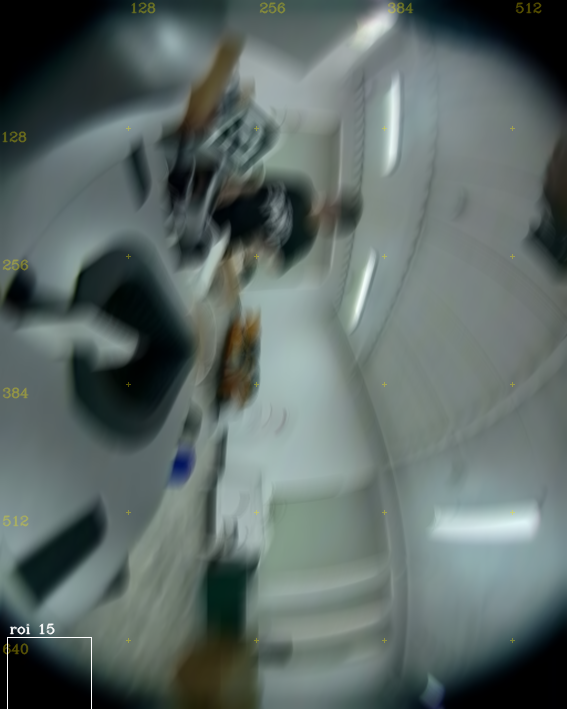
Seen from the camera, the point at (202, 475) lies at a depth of 1.68 m.
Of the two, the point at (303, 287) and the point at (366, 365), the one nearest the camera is the point at (366, 365).
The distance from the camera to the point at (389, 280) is 1.82 m.
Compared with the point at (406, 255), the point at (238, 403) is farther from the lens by 0.99 m.
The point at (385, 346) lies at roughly 2.33 m from the camera.
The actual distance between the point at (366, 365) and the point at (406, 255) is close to 2.01 m.
